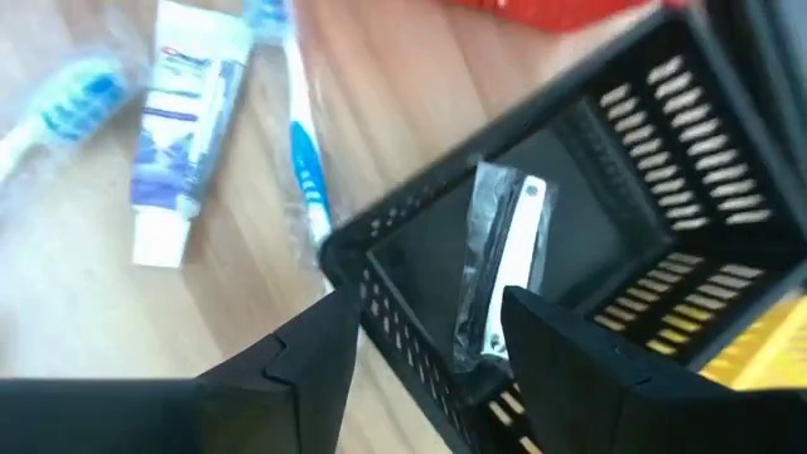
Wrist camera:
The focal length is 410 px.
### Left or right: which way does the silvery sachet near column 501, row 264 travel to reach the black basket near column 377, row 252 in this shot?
left

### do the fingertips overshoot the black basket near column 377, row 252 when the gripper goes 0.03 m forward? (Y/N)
N

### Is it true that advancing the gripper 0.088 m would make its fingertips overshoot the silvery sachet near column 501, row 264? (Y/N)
Y

